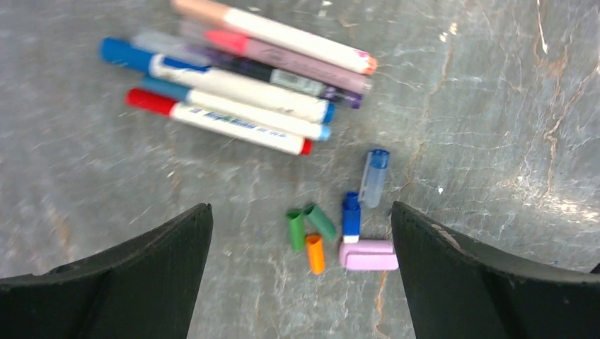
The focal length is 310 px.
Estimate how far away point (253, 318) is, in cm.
28.1
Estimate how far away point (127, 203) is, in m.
0.234
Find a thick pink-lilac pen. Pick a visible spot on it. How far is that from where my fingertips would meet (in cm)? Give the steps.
Where the fingertips would meet: at (300, 208), depth ≈ 14.9 cm
Thick pink-lilac pen: at (230, 42), depth ≈ 17.8 cm
Ahead = object depth - fingertip depth = 17.8 - 14.9 = 2.9 cm
Right of the fingertips ≈ -4.1 cm
Down from the fingertips ≈ -9.4 cm
Total distance = sqrt(ahead^2 + right^2 + down^2) = sqrt(2.9^2 + (-4.1)^2 + (-9.4)^2) = 10.7 cm
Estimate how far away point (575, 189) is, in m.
0.227
